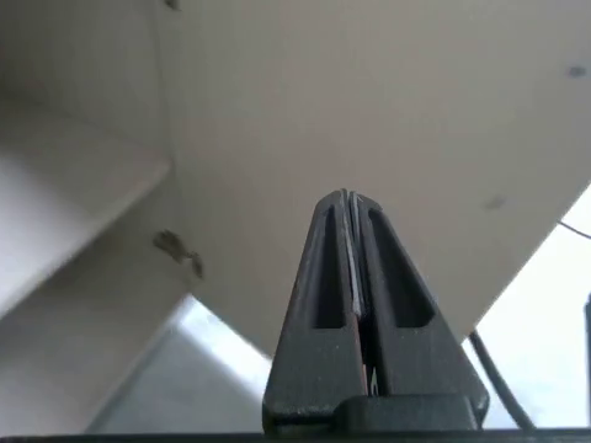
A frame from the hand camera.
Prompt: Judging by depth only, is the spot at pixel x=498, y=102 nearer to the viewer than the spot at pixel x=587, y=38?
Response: No.

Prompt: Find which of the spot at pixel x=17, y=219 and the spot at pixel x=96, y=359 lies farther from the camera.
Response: The spot at pixel x=96, y=359.

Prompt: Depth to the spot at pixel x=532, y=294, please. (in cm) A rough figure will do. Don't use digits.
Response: One hundred three centimetres.

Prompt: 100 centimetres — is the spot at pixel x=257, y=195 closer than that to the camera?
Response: Yes.

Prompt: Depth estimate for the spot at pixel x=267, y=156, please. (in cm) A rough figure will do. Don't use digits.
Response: Forty-seven centimetres.

